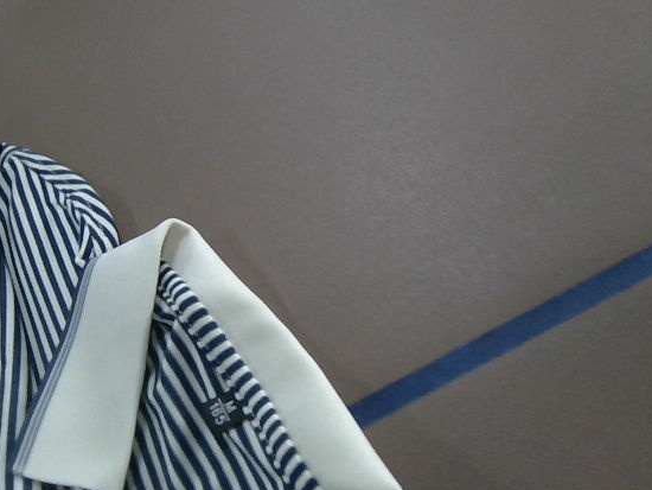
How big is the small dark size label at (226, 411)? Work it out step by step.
True size: about 1.5 cm
Endpoints: (206, 423), (240, 403)
Size in pixels = sqrt((240 - 206)^2 + (423 - 403)^2) = 39 px
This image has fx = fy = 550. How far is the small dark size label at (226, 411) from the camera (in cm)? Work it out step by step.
Depth = focal length * true size / size in pixels = 550 * 1.5 / 39 = 21.2 cm
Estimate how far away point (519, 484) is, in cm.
17.8
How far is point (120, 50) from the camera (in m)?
0.332
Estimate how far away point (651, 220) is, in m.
0.204
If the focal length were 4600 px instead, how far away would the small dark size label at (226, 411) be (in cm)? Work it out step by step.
Depth = focal length * true size / size in pixels = 4600 * 1.5 / 39 = 176.9 cm
